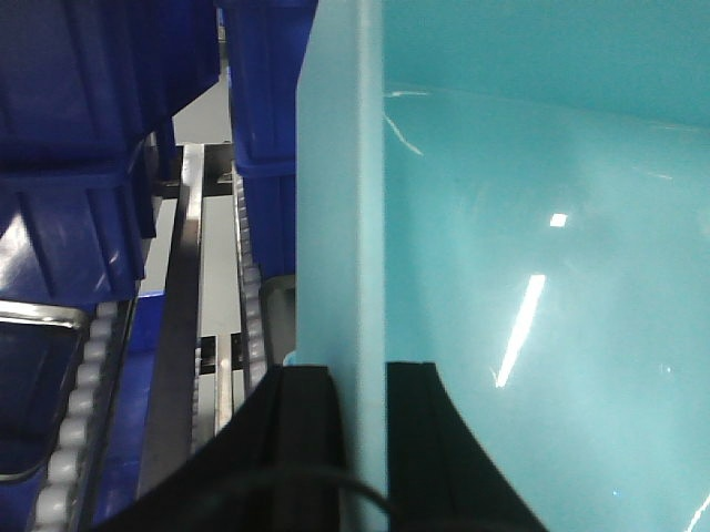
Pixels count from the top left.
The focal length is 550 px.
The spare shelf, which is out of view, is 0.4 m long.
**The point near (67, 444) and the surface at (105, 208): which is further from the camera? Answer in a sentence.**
The surface at (105, 208) is more distant.

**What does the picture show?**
A close view of a pale turquoise plastic container at a dark gripper, with blue plastic bins and rows of small rollers on the left.

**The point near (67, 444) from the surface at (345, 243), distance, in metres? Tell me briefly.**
Approximately 0.481 m.

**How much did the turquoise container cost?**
The photo can't tell me what it cost.

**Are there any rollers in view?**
Yes, there are rows of small rollers on the left.

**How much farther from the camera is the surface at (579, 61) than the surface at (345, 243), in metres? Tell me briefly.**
Roughly 0.109 m.

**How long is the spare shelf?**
The spare shelf is 0.4 m long.

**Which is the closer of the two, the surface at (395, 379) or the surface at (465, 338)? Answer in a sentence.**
It looks like the surface at (395, 379) is nearer.

